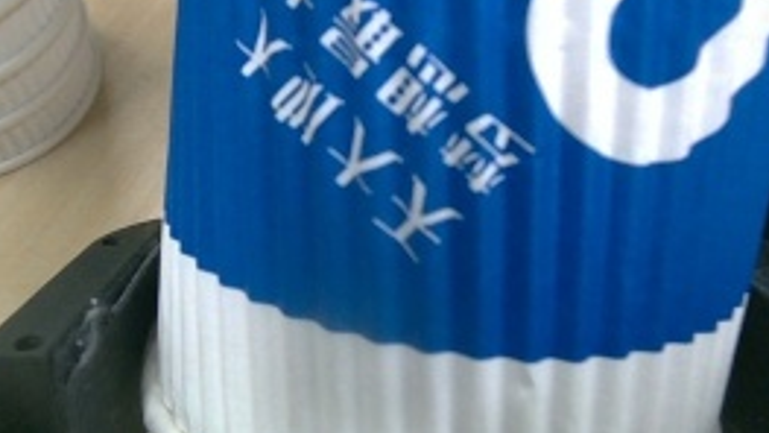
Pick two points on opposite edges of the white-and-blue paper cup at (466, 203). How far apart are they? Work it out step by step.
True span ≈ 5.6 cm
Edge pixels: (172, 180), (761, 227)
Span in the image = √((761 − 172)² + (227 − 180)²) = 591 px
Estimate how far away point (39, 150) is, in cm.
17.3
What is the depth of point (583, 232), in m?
0.051
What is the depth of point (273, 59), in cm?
5.1
